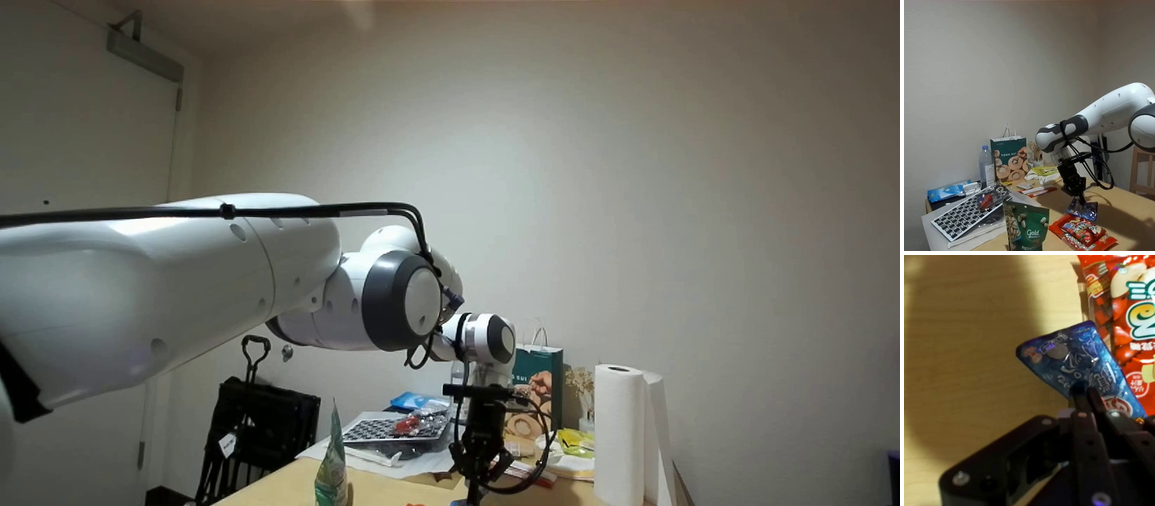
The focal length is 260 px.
Q1. What's the distance to the blue sachet at column 1082, row 361 from the camera position?
A1. 16.3cm.

Q2. What is the depth value of the spot at column 1127, row 374?
A2. 21.2cm.

Q3. For this image, determine the depth of the spot at column 1147, row 435.
A3. 10.1cm.

Q4. What is the true 3D distance from the spot at column 919, row 436 to the blue sachet at column 1082, row 361?
A4. 18.4cm.

